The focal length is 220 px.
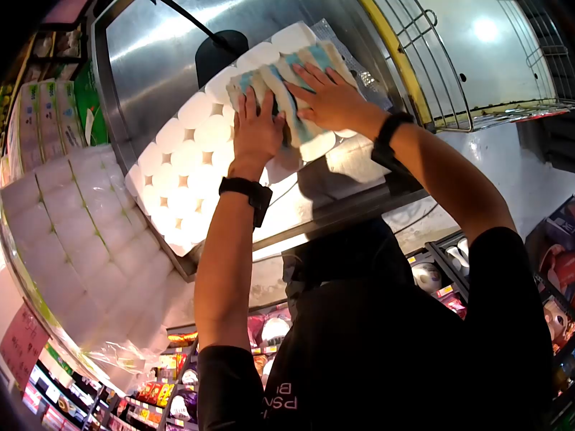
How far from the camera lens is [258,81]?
37.2 cm

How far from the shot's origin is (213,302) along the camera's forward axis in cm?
24.0

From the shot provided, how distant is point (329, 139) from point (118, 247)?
1.957ft

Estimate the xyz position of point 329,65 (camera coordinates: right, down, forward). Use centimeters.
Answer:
(7.4, -29.1, 34.9)

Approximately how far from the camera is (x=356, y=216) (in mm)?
549

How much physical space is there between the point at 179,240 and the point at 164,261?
0.493ft

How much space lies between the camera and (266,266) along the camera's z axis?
1.549 m

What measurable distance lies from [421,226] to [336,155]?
107.2cm

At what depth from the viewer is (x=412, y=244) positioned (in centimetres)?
132.9

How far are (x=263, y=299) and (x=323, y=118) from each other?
149.2 cm

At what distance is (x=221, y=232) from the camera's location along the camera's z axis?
0.922 ft

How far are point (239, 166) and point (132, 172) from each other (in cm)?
37.6

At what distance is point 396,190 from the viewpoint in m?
0.532

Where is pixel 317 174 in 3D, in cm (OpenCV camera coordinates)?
(7.7, -10.8, 57.2)

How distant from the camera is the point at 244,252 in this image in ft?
0.936

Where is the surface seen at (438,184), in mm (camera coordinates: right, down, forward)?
(183, -42, 224)

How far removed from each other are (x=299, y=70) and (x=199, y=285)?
394 mm

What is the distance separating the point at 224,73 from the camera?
0.376 metres
